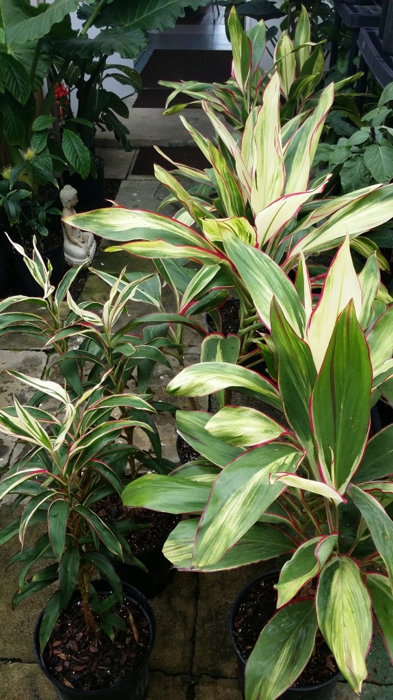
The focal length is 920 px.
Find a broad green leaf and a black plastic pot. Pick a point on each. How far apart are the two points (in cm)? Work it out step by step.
Broad green leaf: at (342, 402), depth ≈ 160.5 cm
Black plastic pot: at (152, 573), depth ≈ 215.0 cm
Gap across the image ≈ 55.9 cm
Depth gap = 215.0 − 160.5 = 54.5 cm
Straight-line distance = √(gap across the image² + depth gap²) = √(55.9² + 54.5²) = 78.1 cm
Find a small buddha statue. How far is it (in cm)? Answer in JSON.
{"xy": [73, 235], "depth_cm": 313.8}
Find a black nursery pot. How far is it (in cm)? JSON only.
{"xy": [89, 189], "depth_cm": 343.1}
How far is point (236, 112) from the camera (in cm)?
263.1
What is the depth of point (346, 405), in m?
1.605
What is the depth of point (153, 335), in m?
2.013
